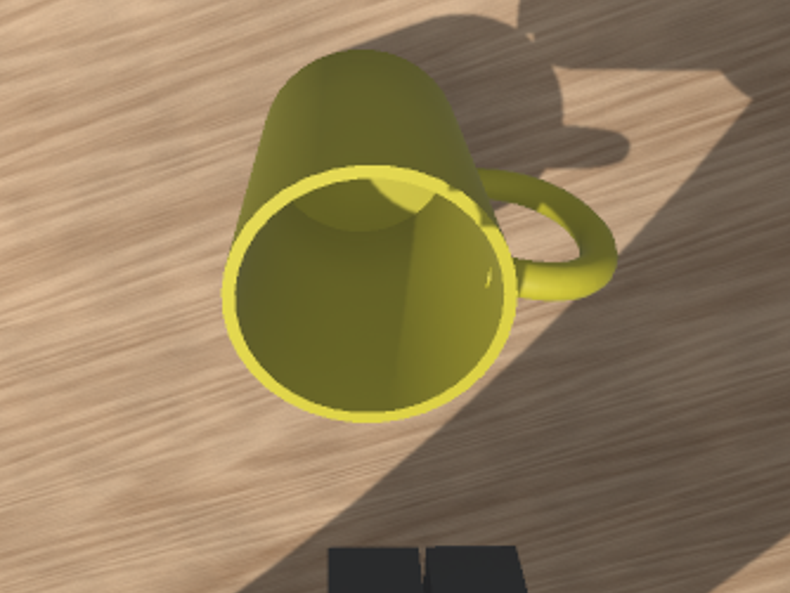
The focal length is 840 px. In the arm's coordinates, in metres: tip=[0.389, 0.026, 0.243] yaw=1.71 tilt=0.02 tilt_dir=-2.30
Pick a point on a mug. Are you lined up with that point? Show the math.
Mug: pixel (384, 253)
Spot straight below the gripper: (368, 96)
Offset right in the picture ≈ 0.006 m
Offset up in the picture ≈ -0.048 m
Picture right, in the arm's axes = (cos(yaw), sin(yaw)) = (cos(1.71), sin(1.71)) = (-0.139, 0.990)
Picture up, in the arm's axes = (-sin(yaw), cos(yaw)) = (-0.990, -0.139)
Move = offset right × picture right + offset up × picture up = 0.006 × (-0.139, 0.990) + (-0.048) × (-0.990, -0.139) = (0.047, 0.013) m
Goal = tip + move = (0.389, 0.026) + (0.047, 0.013) = (0.436, 0.039) m
Distance to move = √(0.047² + 0.013²) = 0.049 m
Lined up (within 0.02 m)? 0.049 ≥ 0.02, so no
